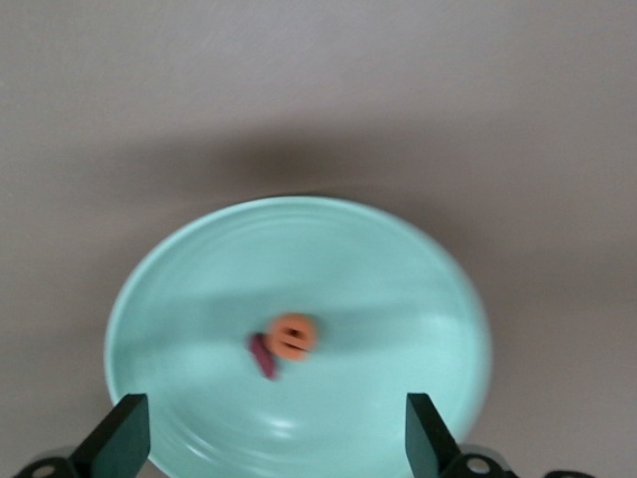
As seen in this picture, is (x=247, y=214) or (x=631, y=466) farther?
(x=631, y=466)

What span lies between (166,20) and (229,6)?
0.03 m

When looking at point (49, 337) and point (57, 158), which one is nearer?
point (57, 158)

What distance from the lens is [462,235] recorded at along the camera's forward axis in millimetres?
236

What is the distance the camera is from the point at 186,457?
25.0 cm

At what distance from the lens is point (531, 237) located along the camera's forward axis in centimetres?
23.9

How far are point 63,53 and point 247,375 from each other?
0.19 metres

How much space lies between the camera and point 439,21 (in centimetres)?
20.1

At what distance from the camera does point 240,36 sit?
0.20m

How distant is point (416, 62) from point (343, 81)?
36 millimetres

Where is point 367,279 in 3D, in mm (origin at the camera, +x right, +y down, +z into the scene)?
(26, 22, 233)

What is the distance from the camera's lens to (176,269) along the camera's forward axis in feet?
0.72

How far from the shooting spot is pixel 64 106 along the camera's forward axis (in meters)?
0.20

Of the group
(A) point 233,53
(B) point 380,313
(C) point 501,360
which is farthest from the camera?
(C) point 501,360

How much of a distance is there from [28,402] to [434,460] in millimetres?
249

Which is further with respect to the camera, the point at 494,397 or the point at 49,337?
the point at 494,397

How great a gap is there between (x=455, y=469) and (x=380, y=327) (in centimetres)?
13.8

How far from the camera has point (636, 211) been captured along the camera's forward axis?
238 millimetres

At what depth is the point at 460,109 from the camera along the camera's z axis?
214mm

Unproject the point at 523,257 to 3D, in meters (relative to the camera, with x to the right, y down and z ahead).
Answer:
(0.113, 0.010, 0.242)

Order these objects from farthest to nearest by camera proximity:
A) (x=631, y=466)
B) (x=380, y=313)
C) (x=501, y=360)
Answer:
(x=631, y=466) → (x=501, y=360) → (x=380, y=313)

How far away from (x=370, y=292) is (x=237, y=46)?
0.14 m

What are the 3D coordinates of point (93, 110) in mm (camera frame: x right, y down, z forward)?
(-107, -61, 203)
